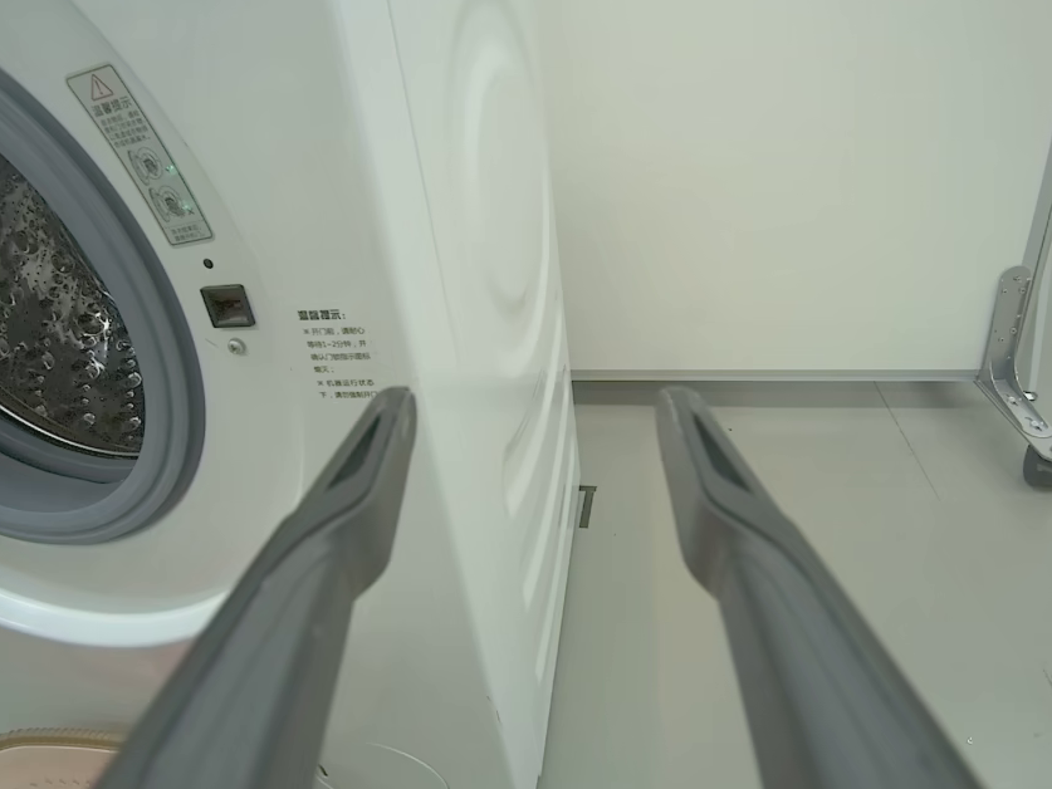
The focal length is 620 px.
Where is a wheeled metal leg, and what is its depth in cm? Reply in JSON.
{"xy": [1050, 455], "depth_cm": 72.6}
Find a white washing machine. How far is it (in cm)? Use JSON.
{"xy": [128, 185], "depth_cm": 27.7}
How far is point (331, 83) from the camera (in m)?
0.224
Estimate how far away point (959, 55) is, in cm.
68.6
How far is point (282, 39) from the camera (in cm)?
22.0
